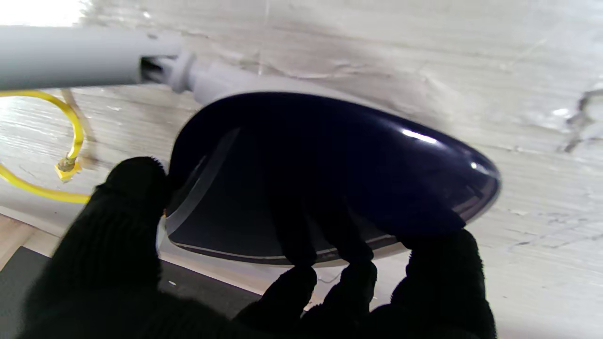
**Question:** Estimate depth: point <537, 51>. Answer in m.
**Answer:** 0.069

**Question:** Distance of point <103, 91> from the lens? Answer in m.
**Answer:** 0.127

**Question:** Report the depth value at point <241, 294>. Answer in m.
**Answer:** 0.425

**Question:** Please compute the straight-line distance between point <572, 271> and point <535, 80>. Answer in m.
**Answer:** 0.158

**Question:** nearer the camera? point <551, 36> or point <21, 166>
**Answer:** point <551, 36>

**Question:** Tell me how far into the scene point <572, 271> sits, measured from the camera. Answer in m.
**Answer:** 0.158

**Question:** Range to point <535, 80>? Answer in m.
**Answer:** 0.076

